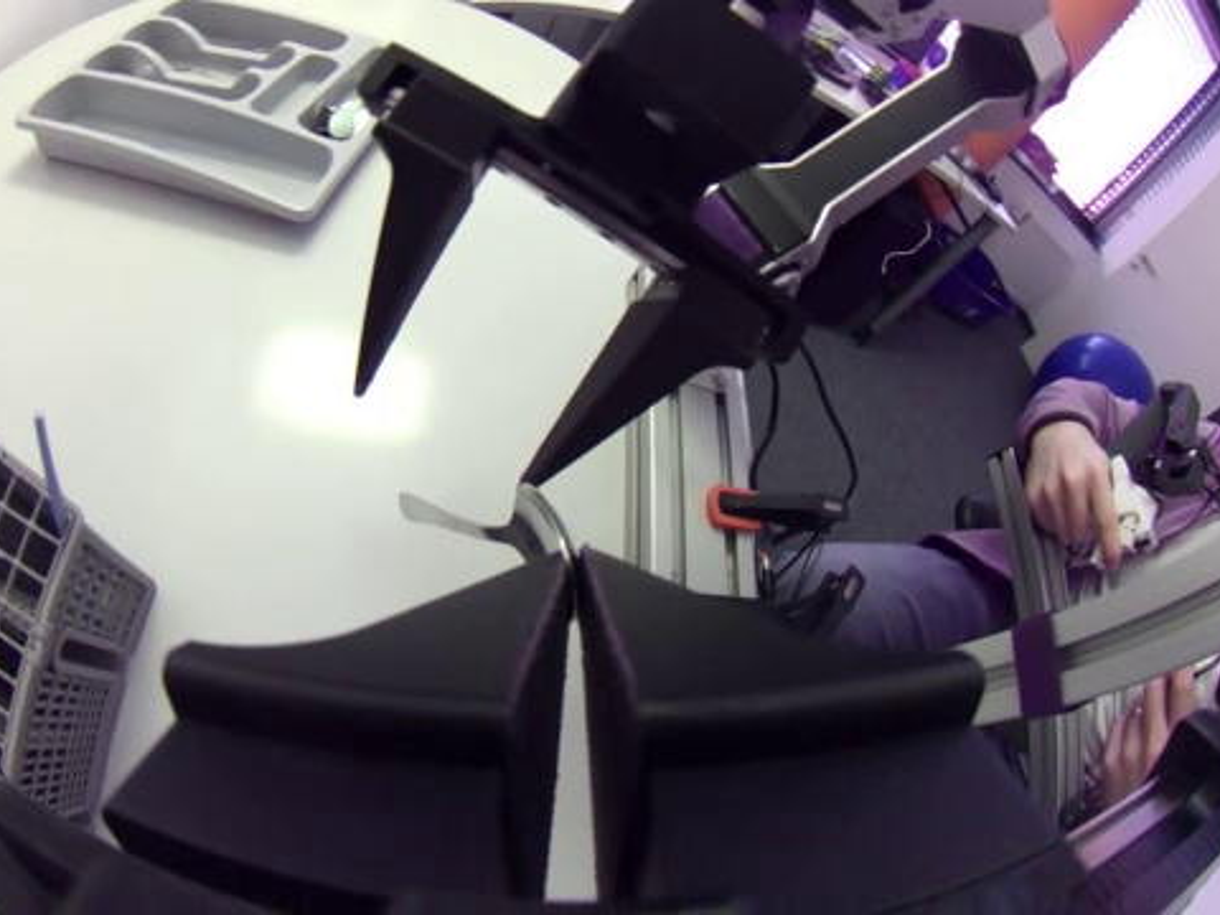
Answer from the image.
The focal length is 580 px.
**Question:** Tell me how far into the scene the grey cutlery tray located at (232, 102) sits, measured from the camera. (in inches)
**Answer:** 15.1 in, roughly.

